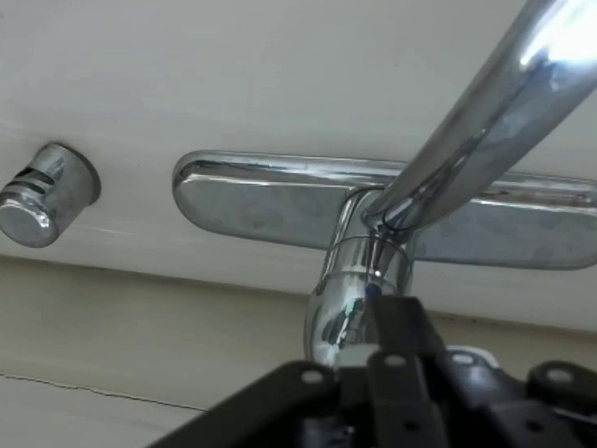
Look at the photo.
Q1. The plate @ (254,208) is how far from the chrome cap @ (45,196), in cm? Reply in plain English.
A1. A straight line from the chrome cap @ (45,196) to the plate @ (254,208) would be 12.8 centimeters long.

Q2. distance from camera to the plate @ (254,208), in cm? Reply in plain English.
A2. Measured from the camera, the plate @ (254,208) is 36.7 centimeters away.

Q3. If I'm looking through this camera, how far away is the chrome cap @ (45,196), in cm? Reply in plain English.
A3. The chrome cap @ (45,196) appears at a camera distance of 36.1 centimeters.

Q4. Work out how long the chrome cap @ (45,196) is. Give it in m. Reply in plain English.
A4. Judging from the image, the chrome cap @ (45,196) is about 0.070 meters long.

